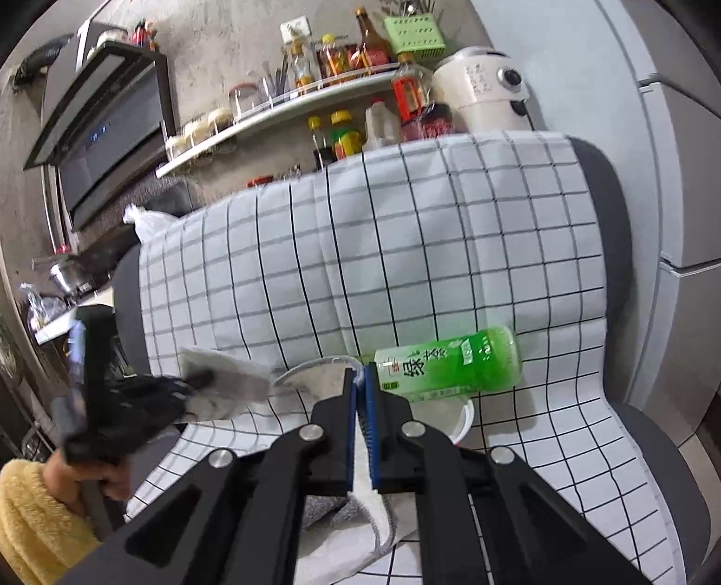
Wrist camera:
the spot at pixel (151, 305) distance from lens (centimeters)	37.7
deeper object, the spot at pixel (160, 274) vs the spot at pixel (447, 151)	spot at pixel (160, 274)
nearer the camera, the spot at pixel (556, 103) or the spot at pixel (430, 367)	spot at pixel (430, 367)
